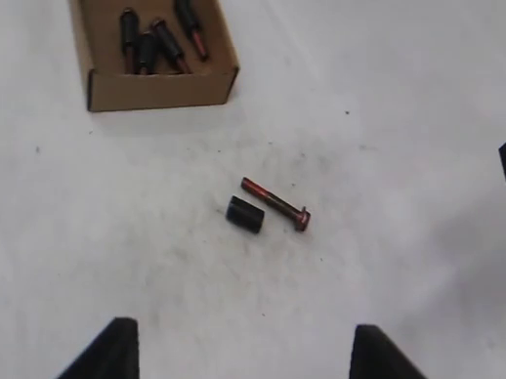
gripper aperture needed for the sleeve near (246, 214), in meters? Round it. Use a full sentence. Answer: The sleeve near (246, 214) has a width of 0.02m.
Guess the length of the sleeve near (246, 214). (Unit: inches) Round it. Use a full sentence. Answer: Measured end to end, the sleeve near (246, 214) is approximately 1in.
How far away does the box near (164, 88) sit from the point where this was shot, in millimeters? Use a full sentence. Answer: Measured from the camera, the box near (164, 88) is 385mm away.
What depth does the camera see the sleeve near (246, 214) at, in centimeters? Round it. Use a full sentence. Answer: The distance between the lens and the sleeve near (246, 214) is 36cm.
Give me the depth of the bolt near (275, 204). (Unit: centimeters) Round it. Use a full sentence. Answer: The camera sees the bolt near (275, 204) at a depth of 38cm.
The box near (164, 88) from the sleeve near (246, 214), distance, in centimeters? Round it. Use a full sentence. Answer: The straight-line distance between the box near (164, 88) and the sleeve near (246, 214) is 12cm.
